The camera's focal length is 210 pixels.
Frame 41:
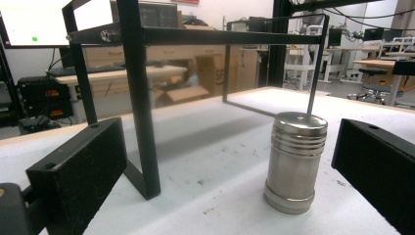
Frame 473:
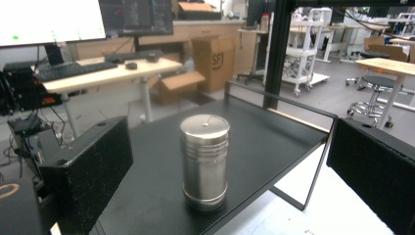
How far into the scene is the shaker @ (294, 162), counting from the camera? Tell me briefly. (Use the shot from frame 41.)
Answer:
16.3 centimetres from the camera.
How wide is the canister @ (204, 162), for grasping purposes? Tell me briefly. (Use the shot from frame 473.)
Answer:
Just about 3.6 centimetres.
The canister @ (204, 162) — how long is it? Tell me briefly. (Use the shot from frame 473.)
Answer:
Estimated 8.7 centimetres.
